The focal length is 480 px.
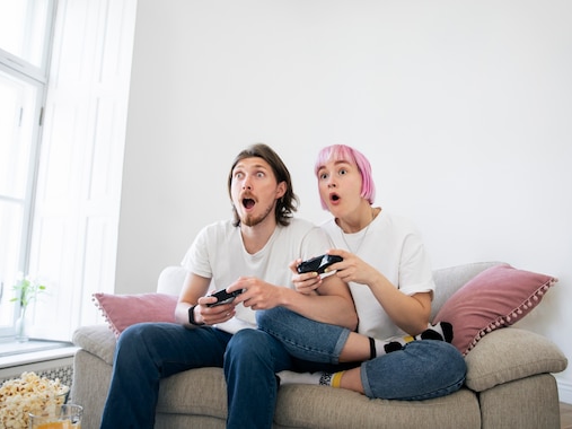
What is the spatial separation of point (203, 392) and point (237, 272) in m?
0.40

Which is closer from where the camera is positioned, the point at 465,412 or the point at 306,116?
the point at 465,412

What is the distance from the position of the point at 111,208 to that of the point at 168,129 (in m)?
0.66

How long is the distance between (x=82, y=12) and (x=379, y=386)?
320 centimetres

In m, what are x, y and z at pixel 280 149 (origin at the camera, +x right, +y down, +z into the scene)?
(-0.04, -0.43, 3.22)

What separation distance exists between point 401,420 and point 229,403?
45cm

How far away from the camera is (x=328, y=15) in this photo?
320 cm

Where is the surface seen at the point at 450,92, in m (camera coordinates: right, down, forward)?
(0.93, -0.69, 2.69)

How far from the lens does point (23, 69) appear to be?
313cm

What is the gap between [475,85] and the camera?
2.62 m

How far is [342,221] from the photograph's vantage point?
5.56 feet

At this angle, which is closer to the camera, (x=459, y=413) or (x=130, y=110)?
(x=459, y=413)

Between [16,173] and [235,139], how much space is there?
1.45 metres

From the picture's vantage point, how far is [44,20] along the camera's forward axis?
3.35 m

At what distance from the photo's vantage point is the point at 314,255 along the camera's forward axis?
1.55 meters

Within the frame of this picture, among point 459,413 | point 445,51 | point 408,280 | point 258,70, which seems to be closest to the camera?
point 459,413

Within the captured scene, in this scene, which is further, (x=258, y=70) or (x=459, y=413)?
(x=258, y=70)

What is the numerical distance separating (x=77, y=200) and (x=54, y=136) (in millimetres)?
501

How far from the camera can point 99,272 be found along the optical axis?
9.83 feet

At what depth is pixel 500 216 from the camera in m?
2.46

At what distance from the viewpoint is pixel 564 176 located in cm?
230

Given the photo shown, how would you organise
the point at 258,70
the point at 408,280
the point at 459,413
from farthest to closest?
the point at 258,70, the point at 408,280, the point at 459,413

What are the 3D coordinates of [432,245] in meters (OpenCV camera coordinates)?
(0.81, 0.17, 2.65)
